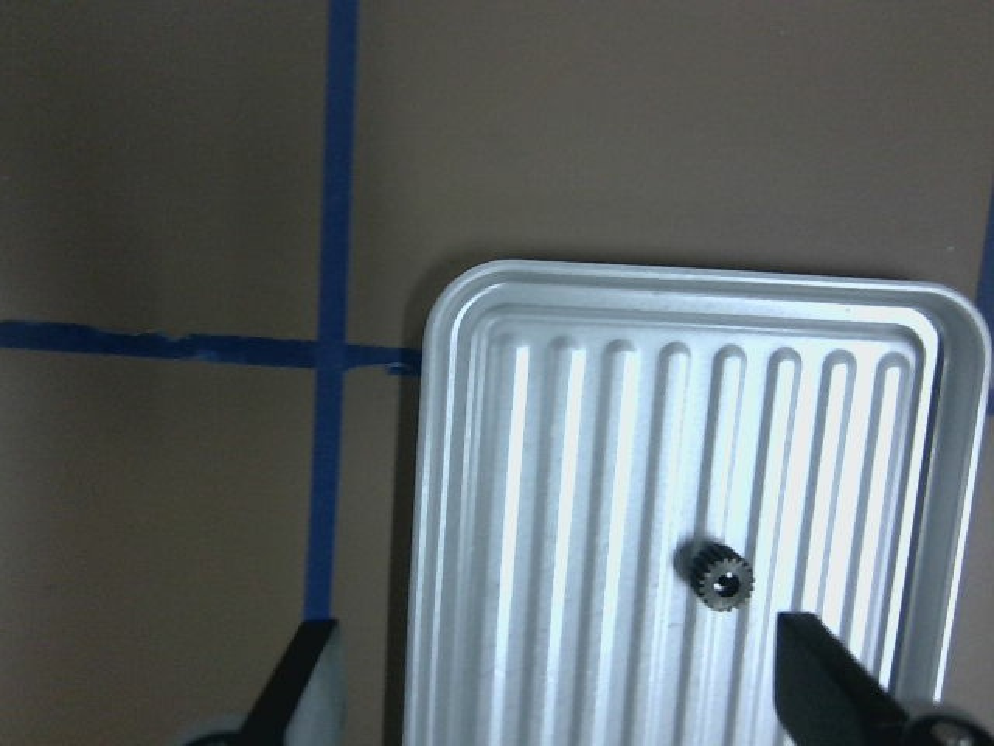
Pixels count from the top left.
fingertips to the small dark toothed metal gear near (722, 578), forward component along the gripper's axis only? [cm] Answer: 10.2 centimetres
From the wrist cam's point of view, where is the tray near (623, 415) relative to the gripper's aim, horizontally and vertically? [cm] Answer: 3.3 centimetres to the right, 3.1 centimetres up
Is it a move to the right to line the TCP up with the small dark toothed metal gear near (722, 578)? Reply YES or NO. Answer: YES
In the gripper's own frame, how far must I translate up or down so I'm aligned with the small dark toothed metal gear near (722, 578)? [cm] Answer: 2.9 centimetres down
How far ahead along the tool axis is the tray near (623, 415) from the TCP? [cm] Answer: 10.7 centimetres
